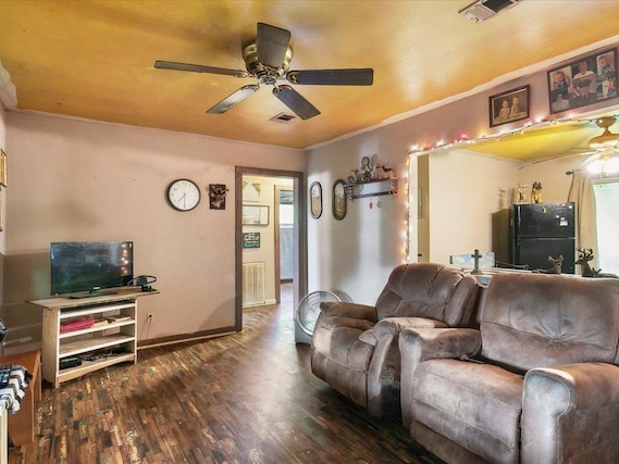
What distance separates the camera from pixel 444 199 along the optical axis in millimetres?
4271

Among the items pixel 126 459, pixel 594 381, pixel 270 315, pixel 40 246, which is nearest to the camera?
pixel 594 381

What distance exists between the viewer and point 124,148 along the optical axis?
3839mm

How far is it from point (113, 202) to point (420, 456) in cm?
359

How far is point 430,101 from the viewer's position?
3.17 meters

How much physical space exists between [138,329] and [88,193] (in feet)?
5.04

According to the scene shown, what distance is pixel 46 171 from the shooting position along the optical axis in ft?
11.3

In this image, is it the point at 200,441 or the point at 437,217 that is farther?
the point at 437,217

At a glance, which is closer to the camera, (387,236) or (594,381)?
(594,381)

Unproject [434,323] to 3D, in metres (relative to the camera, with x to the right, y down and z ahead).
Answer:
(0.88, 0.64, 2.50)

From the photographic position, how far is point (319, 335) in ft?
9.40

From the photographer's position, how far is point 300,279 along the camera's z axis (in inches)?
197

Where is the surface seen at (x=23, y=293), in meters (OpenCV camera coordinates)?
(-2.67, 0.58, 3.33)

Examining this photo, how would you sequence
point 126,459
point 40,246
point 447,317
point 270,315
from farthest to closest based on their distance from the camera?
1. point 270,315
2. point 40,246
3. point 447,317
4. point 126,459

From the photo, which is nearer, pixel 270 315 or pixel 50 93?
pixel 50 93

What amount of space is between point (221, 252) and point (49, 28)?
9.34ft

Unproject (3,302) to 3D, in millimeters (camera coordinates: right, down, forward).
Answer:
(-2761, 638, 3219)

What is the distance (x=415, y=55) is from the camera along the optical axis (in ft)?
7.60

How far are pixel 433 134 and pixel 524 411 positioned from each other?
2.40 meters

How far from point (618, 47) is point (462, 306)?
6.05 feet

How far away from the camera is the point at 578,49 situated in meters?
2.25

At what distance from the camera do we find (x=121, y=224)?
3.82 metres

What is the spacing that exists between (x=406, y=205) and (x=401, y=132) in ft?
2.49
